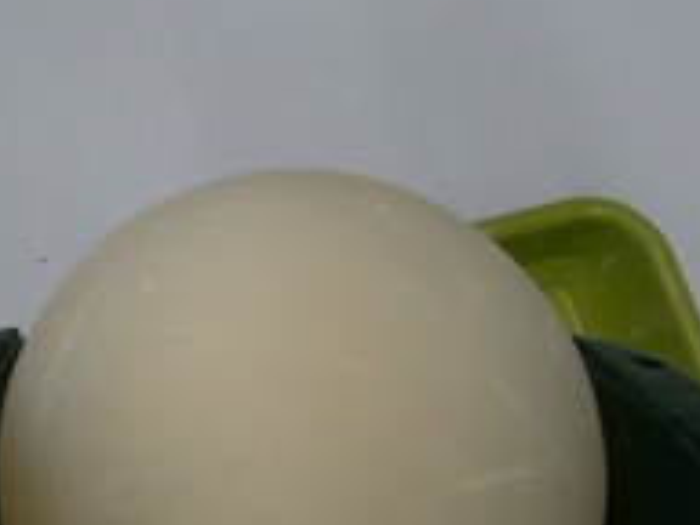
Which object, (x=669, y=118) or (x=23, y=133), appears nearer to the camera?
(x=23, y=133)

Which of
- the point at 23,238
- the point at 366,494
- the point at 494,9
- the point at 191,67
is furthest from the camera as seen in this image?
the point at 494,9

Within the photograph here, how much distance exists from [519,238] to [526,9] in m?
0.102

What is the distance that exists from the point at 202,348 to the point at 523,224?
0.155 metres

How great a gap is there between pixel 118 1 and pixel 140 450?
0.226m

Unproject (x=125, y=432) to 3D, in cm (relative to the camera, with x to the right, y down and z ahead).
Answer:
(-2.1, 1.6, 7.1)

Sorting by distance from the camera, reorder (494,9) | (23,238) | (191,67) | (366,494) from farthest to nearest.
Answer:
(494,9)
(191,67)
(23,238)
(366,494)

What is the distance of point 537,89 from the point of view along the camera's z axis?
0.273 m

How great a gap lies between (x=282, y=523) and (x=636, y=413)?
3.8cm

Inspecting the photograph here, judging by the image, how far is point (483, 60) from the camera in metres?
0.274

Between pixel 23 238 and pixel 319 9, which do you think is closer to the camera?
pixel 23 238

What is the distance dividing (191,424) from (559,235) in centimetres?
16.8

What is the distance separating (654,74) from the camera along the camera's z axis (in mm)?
281

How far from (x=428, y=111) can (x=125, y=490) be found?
21.0 cm

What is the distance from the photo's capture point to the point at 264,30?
0.873ft

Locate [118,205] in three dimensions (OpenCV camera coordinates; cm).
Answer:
(-7.1, -1.8, 23.8)

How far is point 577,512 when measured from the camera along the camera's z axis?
0.082 m

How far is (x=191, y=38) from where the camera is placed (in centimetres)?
26.1

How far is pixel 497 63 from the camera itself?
0.274 metres

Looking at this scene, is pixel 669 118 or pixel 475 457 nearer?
pixel 475 457

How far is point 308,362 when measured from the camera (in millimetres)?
73

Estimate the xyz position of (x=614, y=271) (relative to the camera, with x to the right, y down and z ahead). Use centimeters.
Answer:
(6.9, 0.3, 22.9)

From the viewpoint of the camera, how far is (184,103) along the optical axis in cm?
25.3
